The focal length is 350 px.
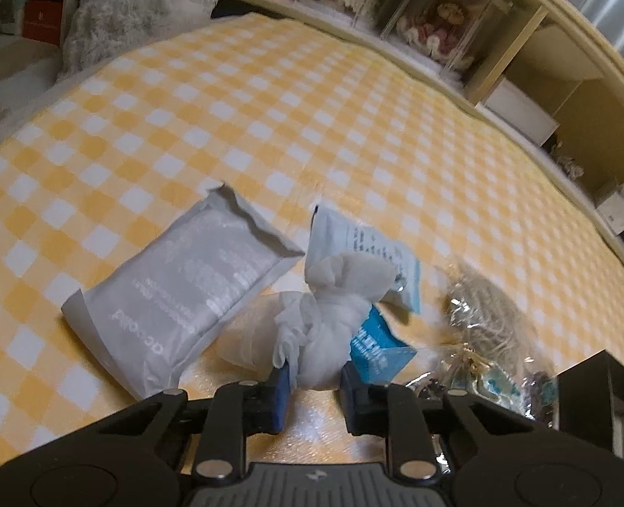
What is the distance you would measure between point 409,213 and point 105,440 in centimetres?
30.3

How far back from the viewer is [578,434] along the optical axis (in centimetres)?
22.4

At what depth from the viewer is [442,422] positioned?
87mm

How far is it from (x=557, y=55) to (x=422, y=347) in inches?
26.76

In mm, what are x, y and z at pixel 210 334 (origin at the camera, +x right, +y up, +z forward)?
(-51, -40, 165)

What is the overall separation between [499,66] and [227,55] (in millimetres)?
444

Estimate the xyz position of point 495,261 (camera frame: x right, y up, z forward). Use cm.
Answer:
(20.1, -0.5, 33.9)

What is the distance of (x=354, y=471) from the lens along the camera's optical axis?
0.057 metres

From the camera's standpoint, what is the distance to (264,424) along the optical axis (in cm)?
9.1

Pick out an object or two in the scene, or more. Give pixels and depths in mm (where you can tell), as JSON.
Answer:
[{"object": "black box", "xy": [603, 409]}, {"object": "grey foil pack", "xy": [188, 293], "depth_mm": 169}, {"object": "yellow checked bedspread", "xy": [317, 104], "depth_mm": 353}]

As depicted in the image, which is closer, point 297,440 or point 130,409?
point 130,409

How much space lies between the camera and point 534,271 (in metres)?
0.368

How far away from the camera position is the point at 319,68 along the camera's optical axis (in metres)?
0.409

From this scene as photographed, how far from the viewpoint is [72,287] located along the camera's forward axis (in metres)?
0.160

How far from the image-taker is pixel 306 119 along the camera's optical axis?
0.328 meters

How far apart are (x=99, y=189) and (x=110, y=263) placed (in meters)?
0.060

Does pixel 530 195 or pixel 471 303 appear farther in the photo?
pixel 530 195

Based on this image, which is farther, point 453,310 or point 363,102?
point 363,102
